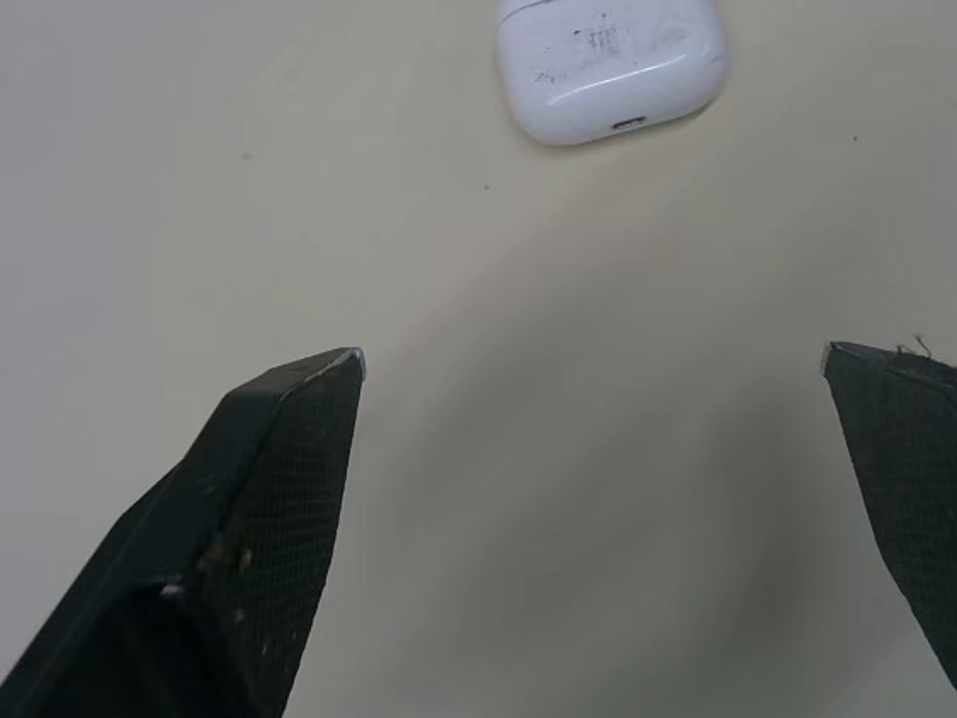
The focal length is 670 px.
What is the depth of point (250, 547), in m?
0.062
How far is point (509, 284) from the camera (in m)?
0.145
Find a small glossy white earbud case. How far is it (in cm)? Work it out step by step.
Pixel: (614, 46)
Edge pixels: (501, 74), (720, 15)
Size in the image = sqrt((720 - 501)^2 + (74 - 15)^2) = 227 px
Real size: about 4.9 cm
Depth = focal length * real size / size in the image = 670 * 4.9 / 227 = 14.5 cm
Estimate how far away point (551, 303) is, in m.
0.145
